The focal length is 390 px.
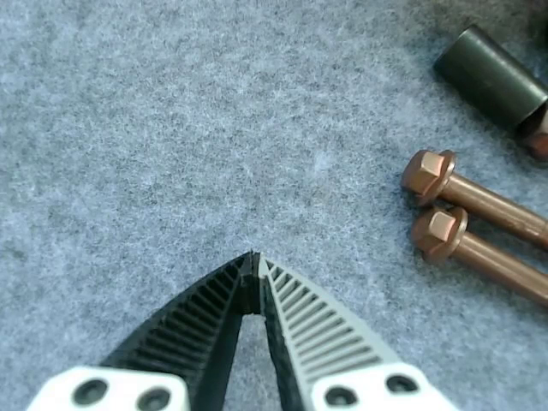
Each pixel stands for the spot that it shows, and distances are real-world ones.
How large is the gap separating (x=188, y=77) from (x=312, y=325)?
0.327ft

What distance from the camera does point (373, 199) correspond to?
0.446ft

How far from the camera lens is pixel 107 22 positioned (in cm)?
14.7

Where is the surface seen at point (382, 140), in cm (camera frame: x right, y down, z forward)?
(3.9, -2.3, 13.8)

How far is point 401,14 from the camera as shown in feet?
0.463

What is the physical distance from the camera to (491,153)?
0.445 ft

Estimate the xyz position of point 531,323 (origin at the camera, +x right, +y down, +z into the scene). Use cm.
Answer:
(8.7, 4.0, 13.0)

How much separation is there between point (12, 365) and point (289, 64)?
0.481 ft

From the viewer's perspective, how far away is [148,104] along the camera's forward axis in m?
0.143

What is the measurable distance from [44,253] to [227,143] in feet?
0.253

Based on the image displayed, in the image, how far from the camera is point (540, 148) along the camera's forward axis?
0.408ft

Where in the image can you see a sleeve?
(492, 77)

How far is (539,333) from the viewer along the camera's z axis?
0.427 feet

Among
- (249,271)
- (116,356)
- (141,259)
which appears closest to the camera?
(116,356)

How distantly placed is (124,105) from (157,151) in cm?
2.2

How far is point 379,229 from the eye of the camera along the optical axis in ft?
0.443

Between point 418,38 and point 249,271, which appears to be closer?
point 249,271

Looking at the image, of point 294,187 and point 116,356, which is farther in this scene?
point 294,187
